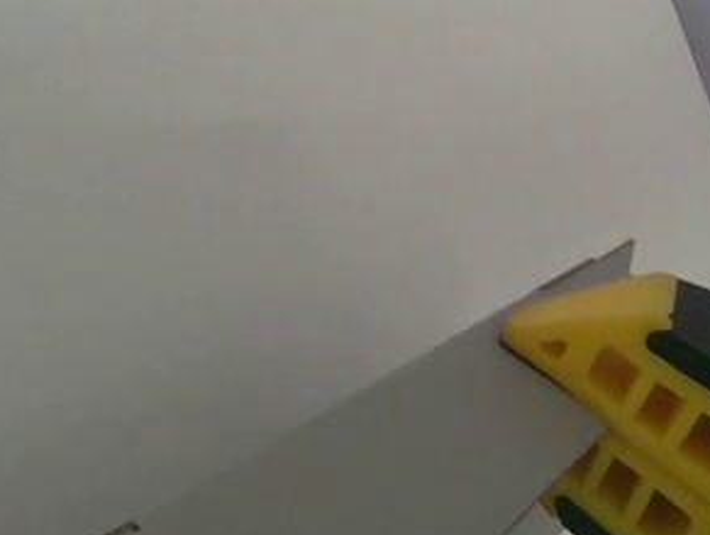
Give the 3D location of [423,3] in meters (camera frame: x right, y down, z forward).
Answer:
(0.033, -0.126, 0.451)

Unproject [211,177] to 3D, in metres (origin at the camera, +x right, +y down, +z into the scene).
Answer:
(-0.049, -0.031, 0.332)

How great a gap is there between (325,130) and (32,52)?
0.405ft

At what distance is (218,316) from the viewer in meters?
0.321

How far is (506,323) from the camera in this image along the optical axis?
7.41 inches

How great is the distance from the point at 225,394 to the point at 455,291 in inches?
5.31

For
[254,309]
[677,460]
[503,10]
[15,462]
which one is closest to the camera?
[677,460]

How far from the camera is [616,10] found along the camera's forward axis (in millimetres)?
611

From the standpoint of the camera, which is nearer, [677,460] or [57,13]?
[677,460]

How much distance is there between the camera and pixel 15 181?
27.8 centimetres

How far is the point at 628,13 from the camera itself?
623 millimetres

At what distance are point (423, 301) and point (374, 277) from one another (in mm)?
29

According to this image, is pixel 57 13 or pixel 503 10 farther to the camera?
pixel 503 10

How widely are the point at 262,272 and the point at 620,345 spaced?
0.619 ft

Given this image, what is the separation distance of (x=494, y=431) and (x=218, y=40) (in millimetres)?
225

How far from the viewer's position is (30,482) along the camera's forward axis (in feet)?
0.860

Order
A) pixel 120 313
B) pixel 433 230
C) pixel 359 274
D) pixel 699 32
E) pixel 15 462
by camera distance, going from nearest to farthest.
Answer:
pixel 15 462 → pixel 120 313 → pixel 359 274 → pixel 433 230 → pixel 699 32

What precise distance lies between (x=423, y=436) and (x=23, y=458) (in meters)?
0.144

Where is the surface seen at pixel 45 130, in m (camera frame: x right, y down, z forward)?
(-0.092, -0.041, 0.289)

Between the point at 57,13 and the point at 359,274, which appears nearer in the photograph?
the point at 57,13

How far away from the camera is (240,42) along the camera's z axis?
0.356 m

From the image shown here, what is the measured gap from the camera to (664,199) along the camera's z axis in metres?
0.594

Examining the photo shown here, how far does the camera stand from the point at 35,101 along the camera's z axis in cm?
28.9
